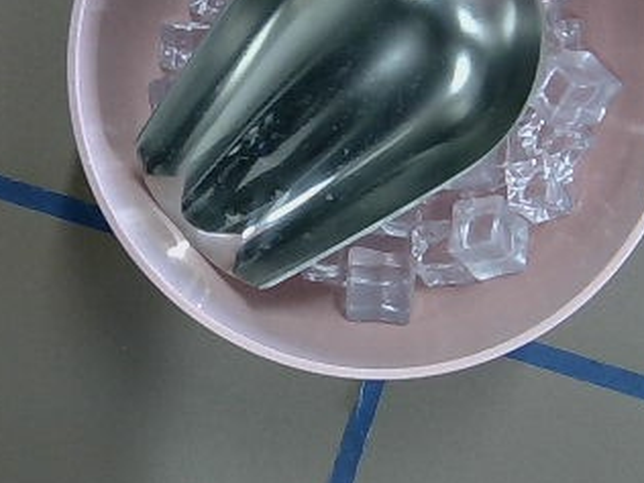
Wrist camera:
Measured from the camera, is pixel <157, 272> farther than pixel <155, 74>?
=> Nope
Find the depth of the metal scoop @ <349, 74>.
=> About 0.305 m.
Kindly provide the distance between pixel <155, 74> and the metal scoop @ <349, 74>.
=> I'd say 0.081 m.
